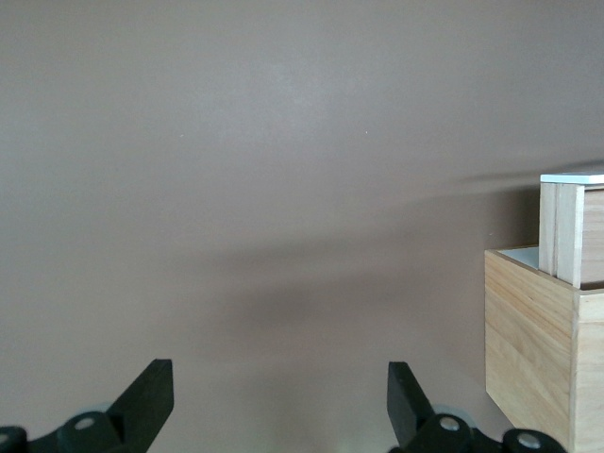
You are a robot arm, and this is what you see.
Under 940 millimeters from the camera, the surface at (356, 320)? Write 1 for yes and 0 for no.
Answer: 1
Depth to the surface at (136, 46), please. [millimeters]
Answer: 510
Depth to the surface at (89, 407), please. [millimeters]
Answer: 617
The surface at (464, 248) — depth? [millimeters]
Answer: 582
